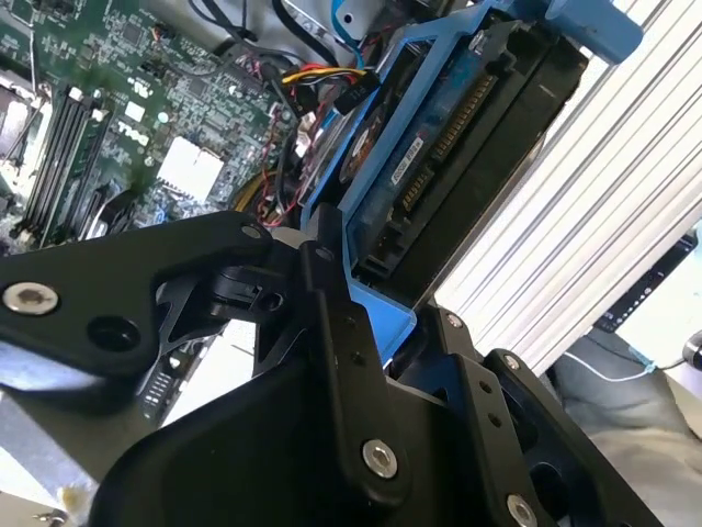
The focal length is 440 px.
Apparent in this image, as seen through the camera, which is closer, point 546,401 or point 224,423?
point 224,423

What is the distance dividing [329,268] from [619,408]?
2.753 ft

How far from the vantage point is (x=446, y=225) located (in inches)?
4.81

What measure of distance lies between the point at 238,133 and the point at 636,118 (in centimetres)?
35.6

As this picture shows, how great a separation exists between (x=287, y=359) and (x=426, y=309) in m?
0.057

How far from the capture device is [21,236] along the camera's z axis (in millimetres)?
391

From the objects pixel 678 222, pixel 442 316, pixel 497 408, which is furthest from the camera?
pixel 678 222

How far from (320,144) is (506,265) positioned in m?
0.258

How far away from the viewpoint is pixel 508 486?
0.069m

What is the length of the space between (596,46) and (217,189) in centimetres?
33.7

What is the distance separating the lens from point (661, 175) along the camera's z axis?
41.3 centimetres

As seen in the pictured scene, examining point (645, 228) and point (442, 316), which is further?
point (645, 228)

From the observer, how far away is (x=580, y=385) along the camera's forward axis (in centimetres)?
77.5

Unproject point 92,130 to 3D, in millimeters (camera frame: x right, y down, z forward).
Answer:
(-209, -108, 349)

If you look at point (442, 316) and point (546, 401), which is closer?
point (546, 401)

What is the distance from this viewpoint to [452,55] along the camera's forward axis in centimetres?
13.2

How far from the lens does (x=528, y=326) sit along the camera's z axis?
0.492m

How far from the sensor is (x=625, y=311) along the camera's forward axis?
0.610 m

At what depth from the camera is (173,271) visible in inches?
3.31

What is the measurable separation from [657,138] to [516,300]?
20.2cm

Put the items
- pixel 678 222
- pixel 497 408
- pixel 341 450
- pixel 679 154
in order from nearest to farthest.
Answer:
1. pixel 341 450
2. pixel 497 408
3. pixel 679 154
4. pixel 678 222

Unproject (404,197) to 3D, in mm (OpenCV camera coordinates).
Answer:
(15, -18, 122)

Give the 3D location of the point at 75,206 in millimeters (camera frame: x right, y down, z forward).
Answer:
(-248, -51, 388)
